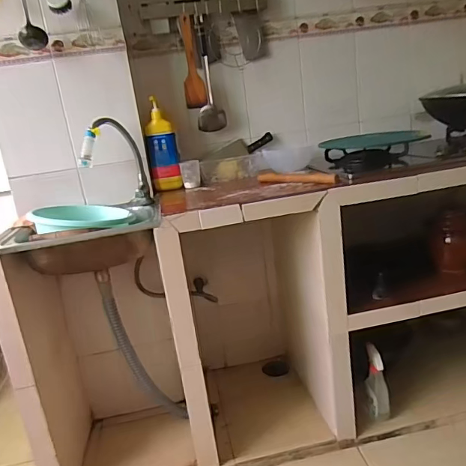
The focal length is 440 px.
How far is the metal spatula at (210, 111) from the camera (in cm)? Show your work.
Endpoints: (203, 21), (202, 131)
Physical size ≈ 35.8 cm
Size in pixels = √((203 − 202)² + (131 − 21)²) = 110 px
Depth = focal length × physical size / size in pixels = 440 × 35.8 / 110 = 143.2 cm
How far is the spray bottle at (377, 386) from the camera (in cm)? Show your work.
Endpoints: (367, 342), (382, 420)
Physical size ≈ 24.8 cm
Size in pixels = √((382 − 367)² + (420 − 342)²) = 79 px
Depth = focal length × physical size / size in pixels = 440 × 24.8 / 79 = 138.1 cm
